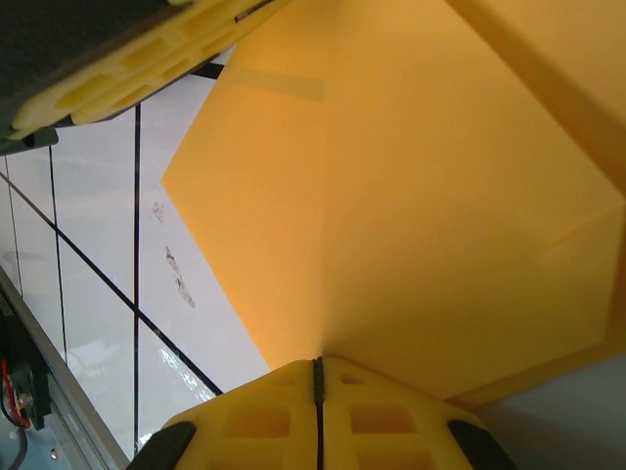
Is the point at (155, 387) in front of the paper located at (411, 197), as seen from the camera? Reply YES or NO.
NO.
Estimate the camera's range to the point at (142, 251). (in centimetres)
15.2 centimetres.
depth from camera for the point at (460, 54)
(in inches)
2.5 inches.
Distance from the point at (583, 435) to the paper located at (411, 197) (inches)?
1.9 inches.
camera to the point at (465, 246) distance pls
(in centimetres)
6.7 centimetres.
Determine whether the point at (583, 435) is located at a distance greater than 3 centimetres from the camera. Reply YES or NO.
YES.
